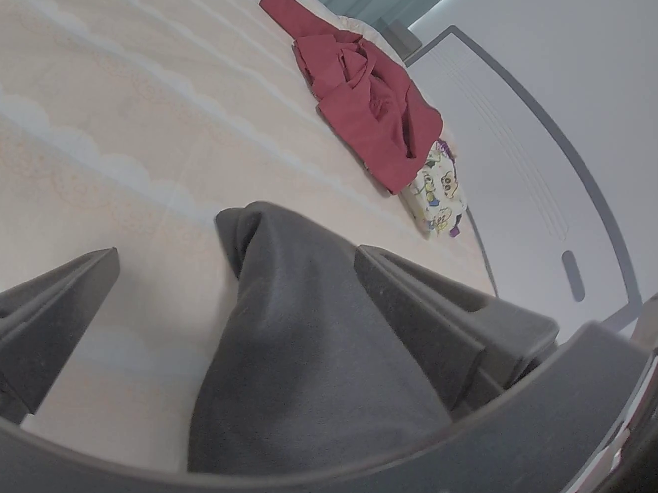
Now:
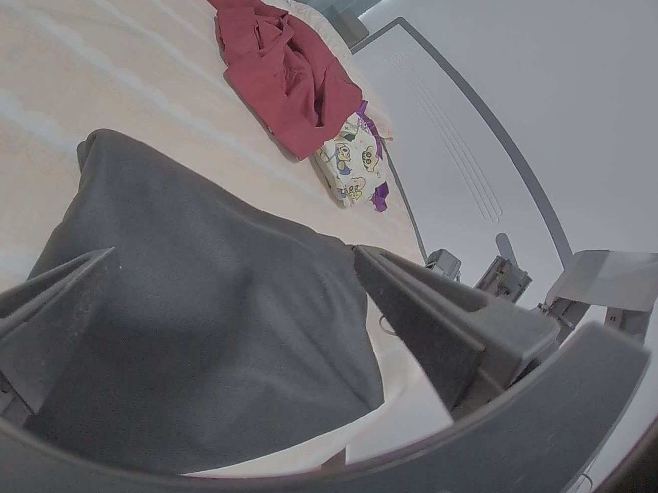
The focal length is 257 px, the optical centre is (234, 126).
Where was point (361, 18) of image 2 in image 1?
[411, 28]
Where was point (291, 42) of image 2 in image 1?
[374, 69]
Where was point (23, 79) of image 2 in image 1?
[142, 140]
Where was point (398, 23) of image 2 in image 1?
[451, 31]
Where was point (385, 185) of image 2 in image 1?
[463, 211]
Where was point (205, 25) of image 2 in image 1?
[288, 56]
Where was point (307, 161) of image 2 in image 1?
[396, 194]
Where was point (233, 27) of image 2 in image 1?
[317, 56]
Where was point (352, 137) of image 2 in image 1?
[432, 164]
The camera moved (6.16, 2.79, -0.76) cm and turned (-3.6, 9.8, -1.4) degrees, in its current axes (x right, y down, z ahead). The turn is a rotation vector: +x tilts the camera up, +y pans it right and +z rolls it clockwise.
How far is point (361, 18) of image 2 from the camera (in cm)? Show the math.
Same point in image 1: (411, 28)
Lens distortion: too large to triangulate
Estimated depth: about 153.3 cm
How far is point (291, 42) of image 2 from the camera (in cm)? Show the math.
Same point in image 1: (374, 69)
Lens distortion: too large to triangulate
Estimated depth: about 45.5 cm
